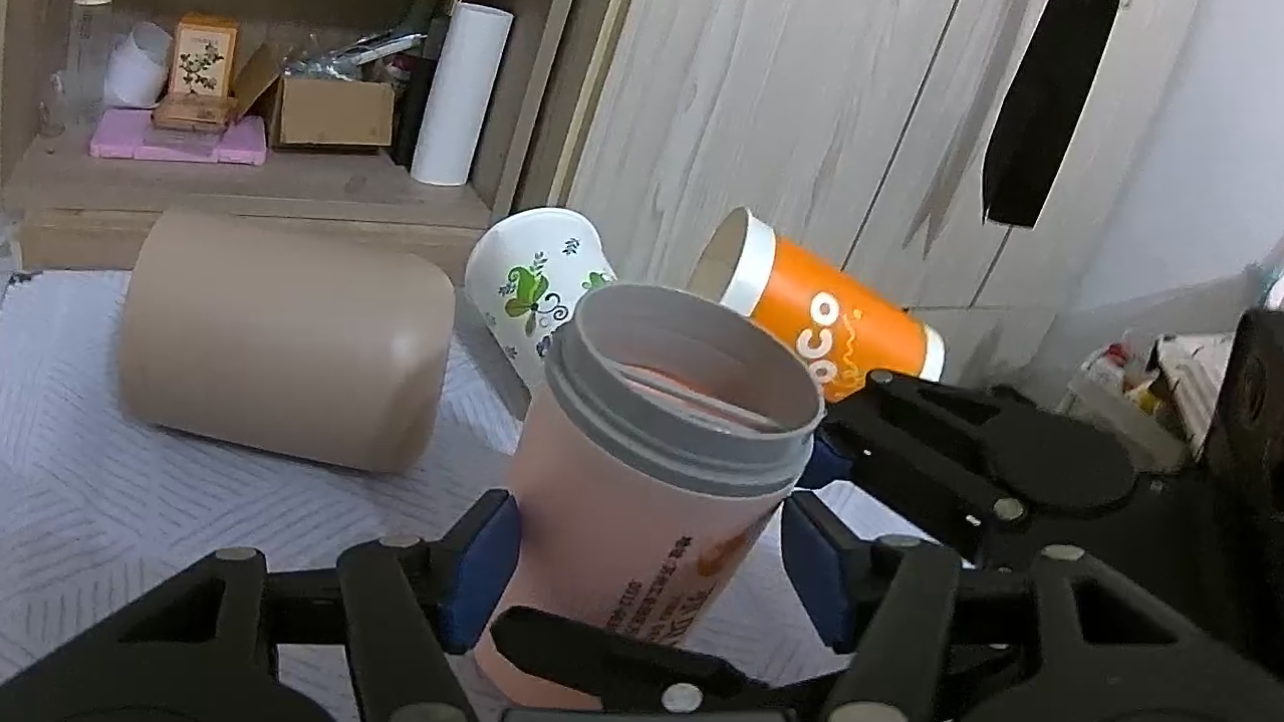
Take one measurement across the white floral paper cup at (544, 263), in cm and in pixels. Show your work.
Actual span ~ 6.7 cm
Edges: (491, 334), (582, 214)
Apparent span = sqrt((582 - 491)**2 + (334 - 214)**2) = 151 px
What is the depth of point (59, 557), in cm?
16.5
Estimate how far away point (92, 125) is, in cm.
56.8
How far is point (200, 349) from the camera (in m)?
0.199
